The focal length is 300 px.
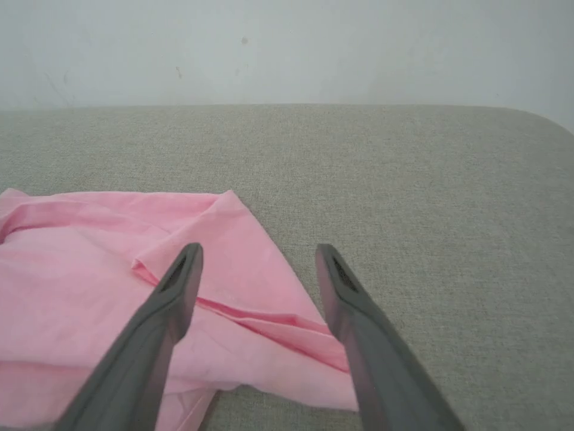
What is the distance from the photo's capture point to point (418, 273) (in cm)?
20.7

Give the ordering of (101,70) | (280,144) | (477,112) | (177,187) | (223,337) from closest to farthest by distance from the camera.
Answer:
(223,337) → (177,187) → (280,144) → (477,112) → (101,70)

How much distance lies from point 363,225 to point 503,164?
7.12 inches

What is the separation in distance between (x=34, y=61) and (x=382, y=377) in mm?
714

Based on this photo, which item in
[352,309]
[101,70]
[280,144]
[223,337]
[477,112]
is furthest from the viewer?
[101,70]

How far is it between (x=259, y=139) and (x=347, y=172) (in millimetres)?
102

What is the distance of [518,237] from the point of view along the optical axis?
9.29 inches

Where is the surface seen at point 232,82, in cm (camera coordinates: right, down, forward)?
(-9.7, -23.5, 51.1)

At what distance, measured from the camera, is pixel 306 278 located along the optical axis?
19.8 centimetres

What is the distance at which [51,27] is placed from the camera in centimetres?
44.2

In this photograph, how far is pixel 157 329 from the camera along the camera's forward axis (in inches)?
2.78

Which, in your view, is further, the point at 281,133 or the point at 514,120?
the point at 514,120

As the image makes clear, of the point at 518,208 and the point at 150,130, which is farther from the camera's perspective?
the point at 150,130

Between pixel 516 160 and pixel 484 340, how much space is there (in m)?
0.22

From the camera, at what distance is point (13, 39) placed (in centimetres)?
45.5

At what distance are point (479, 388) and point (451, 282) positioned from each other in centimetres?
6.4

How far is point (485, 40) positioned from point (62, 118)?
619 millimetres

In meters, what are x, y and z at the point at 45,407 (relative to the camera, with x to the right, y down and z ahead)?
(-0.114, 0.091, 0.126)

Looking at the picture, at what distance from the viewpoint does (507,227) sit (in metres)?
0.24

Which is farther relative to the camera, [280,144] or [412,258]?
[280,144]

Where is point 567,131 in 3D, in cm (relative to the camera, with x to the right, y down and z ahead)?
(33.9, -10.1, 37.1)

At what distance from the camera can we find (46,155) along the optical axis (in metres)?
0.29

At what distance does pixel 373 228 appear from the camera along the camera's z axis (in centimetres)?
23.2
